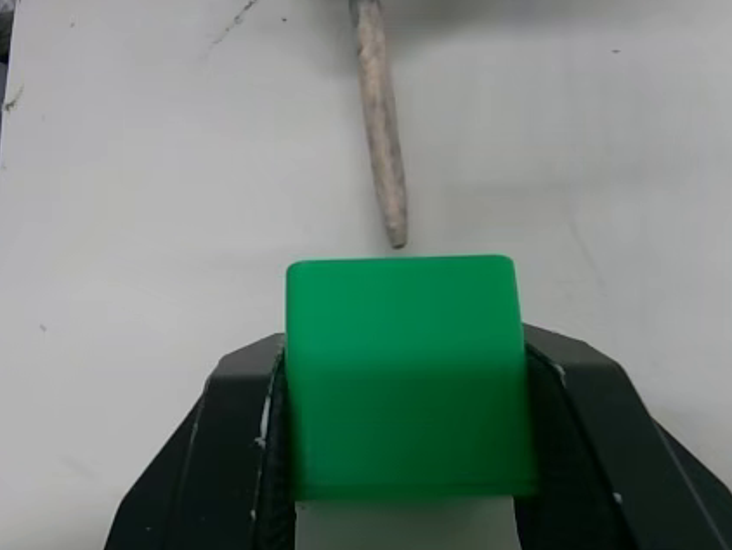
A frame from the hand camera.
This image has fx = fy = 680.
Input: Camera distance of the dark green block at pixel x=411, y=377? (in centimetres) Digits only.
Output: 7.8
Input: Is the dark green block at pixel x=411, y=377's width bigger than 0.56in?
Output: Yes
